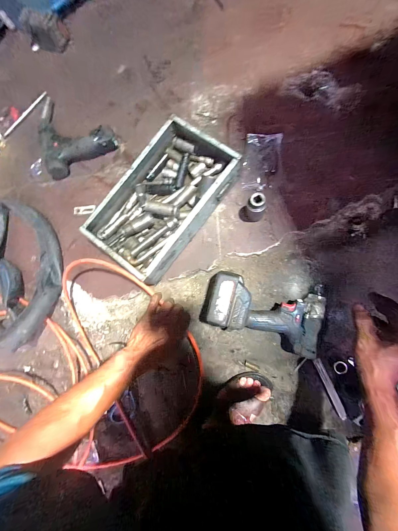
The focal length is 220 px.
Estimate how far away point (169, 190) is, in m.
0.471
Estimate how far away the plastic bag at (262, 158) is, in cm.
52.0
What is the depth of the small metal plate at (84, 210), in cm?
59.0
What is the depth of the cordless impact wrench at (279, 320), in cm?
46.7
